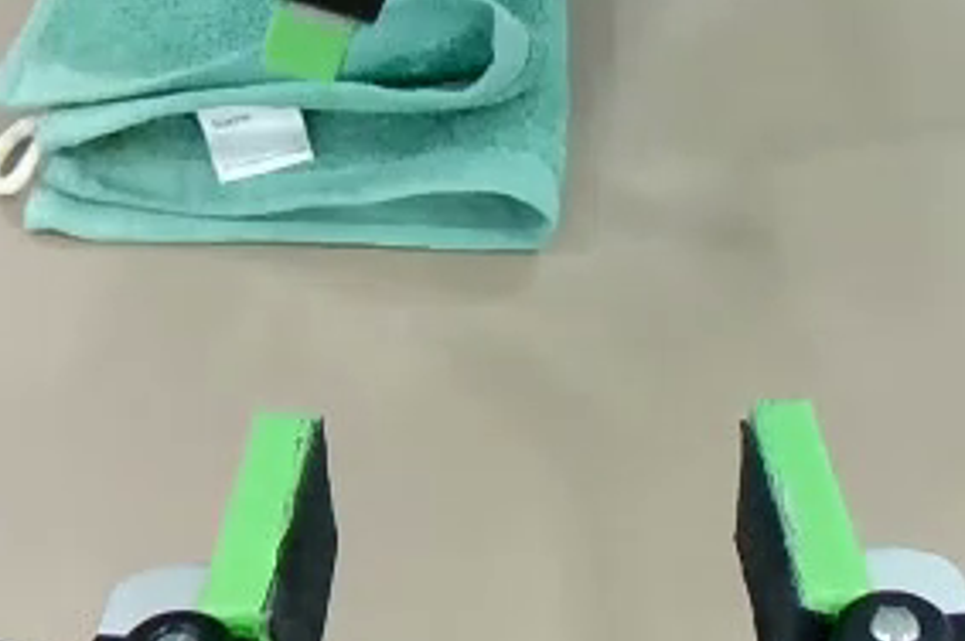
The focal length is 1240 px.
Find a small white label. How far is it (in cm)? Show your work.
Pixel: (247, 138)
Opposite edges: (209, 148), (302, 125)
Apparent size = √((302 - 209)² + (148 - 125)²) = 96 px
True size ≈ 3.2 cm
Depth = focal length × true size / apparent size = 1240 × 3.2 / 96 = 41.3 cm
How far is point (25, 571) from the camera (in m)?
0.309
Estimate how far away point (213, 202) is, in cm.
38.6
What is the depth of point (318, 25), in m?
0.309
